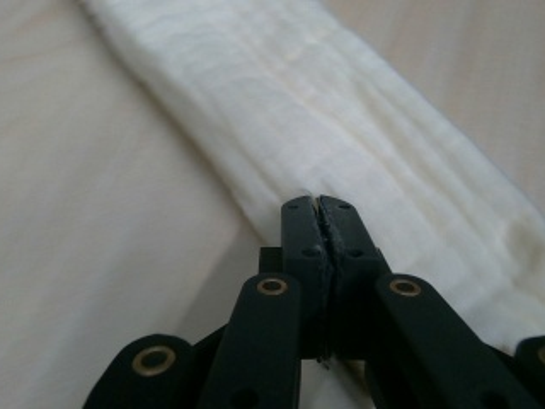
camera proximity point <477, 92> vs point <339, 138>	Point <339, 138>.
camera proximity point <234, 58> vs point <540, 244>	Point <540, 244>.
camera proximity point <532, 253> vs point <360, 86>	Point <532, 253>.
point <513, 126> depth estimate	0.145 meters.
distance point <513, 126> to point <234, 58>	0.113 meters.
